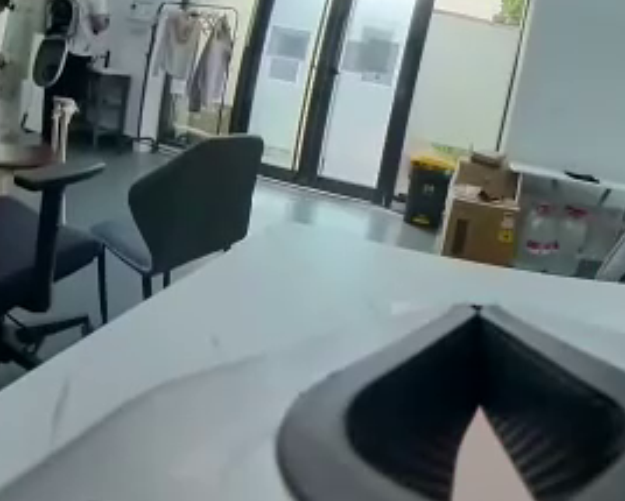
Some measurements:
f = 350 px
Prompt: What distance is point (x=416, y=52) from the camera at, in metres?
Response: 2.55 m

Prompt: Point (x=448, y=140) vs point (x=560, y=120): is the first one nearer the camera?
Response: no

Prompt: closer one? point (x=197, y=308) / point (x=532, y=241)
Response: point (x=197, y=308)

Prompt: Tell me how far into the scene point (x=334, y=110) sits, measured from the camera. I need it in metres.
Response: 3.00 m

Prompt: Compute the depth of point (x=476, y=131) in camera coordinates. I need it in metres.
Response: 2.62 m

